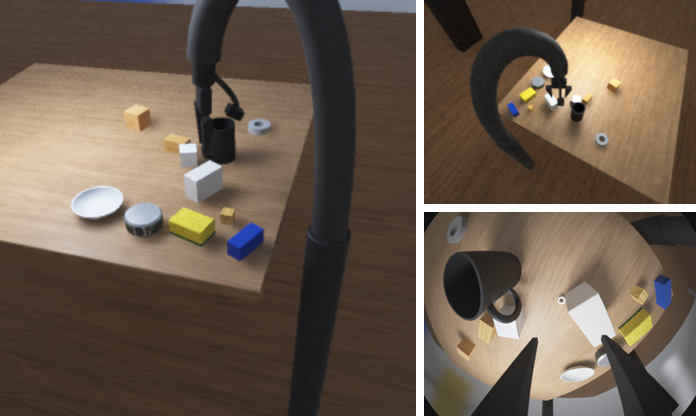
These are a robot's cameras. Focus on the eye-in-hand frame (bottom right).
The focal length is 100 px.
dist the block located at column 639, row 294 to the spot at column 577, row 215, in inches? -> 7.2 inches.
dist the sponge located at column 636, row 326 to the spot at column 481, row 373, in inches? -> 30.7 inches.
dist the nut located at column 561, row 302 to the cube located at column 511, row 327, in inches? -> 3.9 inches.
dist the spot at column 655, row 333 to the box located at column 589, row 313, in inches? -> 101.7 inches.
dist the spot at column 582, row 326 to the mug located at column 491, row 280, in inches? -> 4.7 inches.
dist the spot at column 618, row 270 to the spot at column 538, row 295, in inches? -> 6.1 inches.
